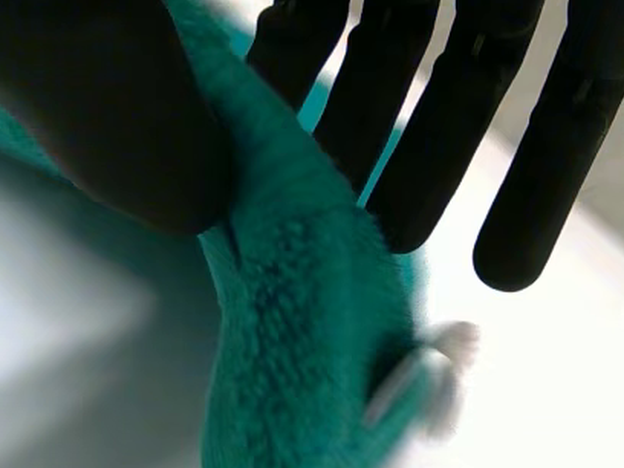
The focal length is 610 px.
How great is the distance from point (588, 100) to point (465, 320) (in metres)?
0.142

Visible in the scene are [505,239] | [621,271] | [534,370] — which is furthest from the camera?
[621,271]

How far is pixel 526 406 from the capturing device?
0.740 feet

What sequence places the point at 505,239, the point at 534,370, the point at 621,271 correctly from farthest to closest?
the point at 621,271
the point at 534,370
the point at 505,239

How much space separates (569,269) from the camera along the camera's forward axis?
358mm

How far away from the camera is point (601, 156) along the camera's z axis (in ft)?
1.920

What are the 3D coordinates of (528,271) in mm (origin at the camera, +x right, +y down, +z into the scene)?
(43, 8, 119)

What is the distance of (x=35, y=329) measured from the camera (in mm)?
142

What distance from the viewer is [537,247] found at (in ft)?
0.388

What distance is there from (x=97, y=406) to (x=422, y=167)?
0.295ft

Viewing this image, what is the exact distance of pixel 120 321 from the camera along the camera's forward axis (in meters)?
0.154

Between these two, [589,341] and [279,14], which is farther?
[589,341]

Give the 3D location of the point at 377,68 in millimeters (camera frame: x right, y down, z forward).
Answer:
(14, -36, 134)

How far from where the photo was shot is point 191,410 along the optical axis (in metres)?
0.147

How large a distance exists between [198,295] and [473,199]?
240mm

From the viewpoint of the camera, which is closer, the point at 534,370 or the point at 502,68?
the point at 502,68

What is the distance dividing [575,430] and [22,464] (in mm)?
199

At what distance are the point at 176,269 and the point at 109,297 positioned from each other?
0.023 metres

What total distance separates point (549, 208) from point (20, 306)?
0.121 m

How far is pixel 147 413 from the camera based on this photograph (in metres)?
0.140

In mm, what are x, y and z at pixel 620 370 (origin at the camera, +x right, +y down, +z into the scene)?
(153, 68, 291)

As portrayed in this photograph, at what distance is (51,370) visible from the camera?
0.136 metres

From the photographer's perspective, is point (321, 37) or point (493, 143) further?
point (493, 143)
